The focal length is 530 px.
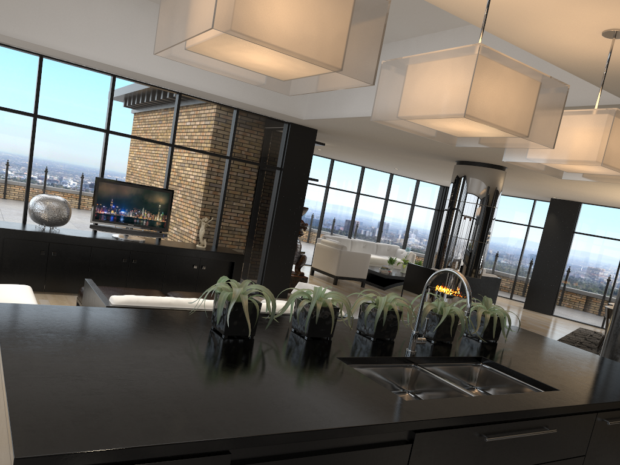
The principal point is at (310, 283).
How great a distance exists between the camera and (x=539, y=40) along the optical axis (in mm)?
2934

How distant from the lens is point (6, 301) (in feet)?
13.8

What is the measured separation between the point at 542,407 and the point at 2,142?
660 cm

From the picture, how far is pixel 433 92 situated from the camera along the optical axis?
2028 mm

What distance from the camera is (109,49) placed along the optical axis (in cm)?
610

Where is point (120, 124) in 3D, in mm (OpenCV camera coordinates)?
(-2461, -2072, 6952)

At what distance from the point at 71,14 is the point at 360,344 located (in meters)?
5.48

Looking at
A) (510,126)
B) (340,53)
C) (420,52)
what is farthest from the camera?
(420,52)

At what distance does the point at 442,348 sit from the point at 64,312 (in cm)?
170

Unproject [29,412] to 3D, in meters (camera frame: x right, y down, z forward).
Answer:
(-0.64, 0.30, 1.23)

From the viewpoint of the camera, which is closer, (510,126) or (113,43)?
(510,126)

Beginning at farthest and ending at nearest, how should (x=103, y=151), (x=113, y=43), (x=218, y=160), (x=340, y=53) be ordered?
1. (x=218, y=160)
2. (x=103, y=151)
3. (x=113, y=43)
4. (x=340, y=53)

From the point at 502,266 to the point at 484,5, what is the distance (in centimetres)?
1288

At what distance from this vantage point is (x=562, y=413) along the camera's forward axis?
205 centimetres

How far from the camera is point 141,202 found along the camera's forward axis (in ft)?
22.4

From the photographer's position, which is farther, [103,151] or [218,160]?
[218,160]

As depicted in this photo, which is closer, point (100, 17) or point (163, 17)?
point (163, 17)

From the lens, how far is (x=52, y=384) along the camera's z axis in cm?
140

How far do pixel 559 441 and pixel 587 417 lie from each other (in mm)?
173

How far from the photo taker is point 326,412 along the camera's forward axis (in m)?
1.56

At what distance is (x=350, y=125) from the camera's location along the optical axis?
24.0ft

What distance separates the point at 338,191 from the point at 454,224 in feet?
17.3

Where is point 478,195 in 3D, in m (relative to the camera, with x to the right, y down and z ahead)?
(2.73, -1.42, 8.65)
